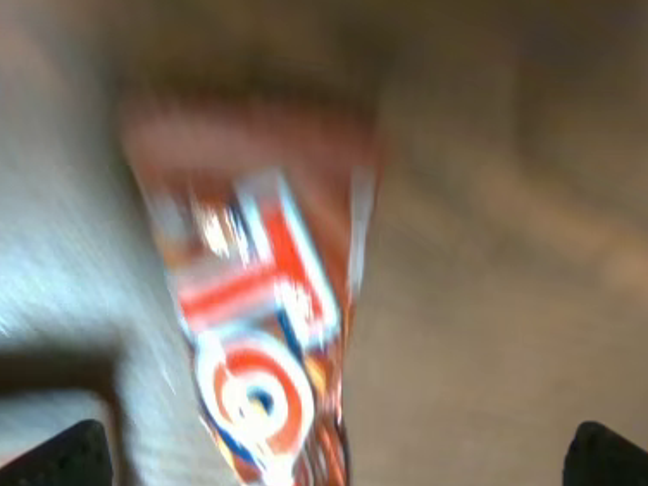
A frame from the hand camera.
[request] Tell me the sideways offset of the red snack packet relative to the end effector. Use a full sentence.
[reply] In the left-right direction, the red snack packet is displaced from the claw by 1.7 cm left.
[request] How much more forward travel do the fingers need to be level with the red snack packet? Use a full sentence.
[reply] Ignoring sideways offset, the red snack packet is ahead of the fingertips along the gripper's pointing direction by 4.9 cm.
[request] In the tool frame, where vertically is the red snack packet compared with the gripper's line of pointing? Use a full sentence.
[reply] On the wrist cam picture, the red snack packet is away from where the fingers aim, vertically, by 3.4 cm up.
